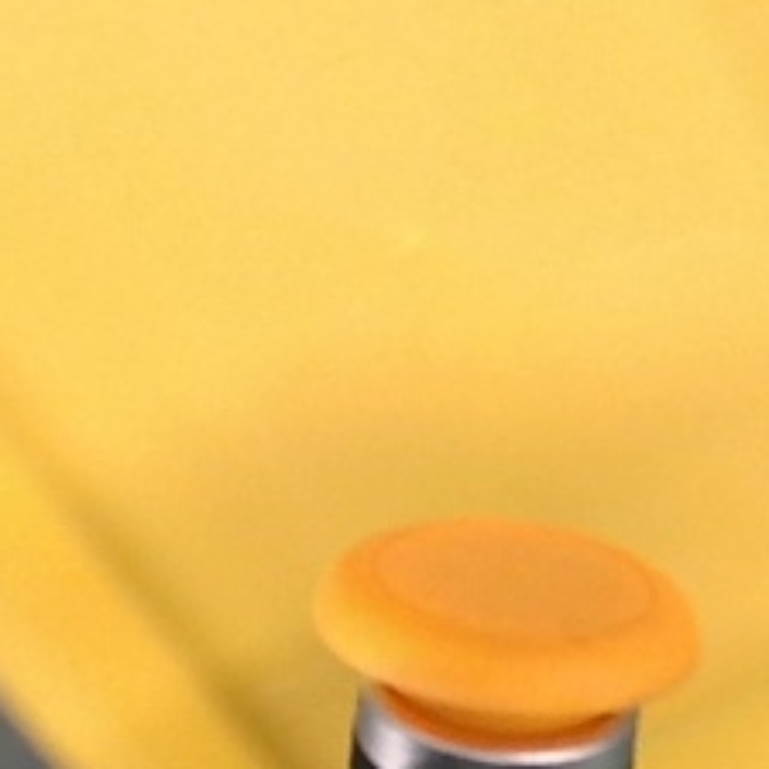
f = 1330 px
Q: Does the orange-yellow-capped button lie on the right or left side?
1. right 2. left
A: 1. right
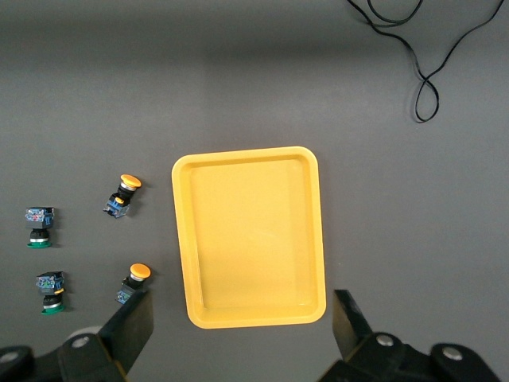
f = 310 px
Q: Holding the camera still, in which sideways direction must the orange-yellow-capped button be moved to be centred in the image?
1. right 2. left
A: 1. right
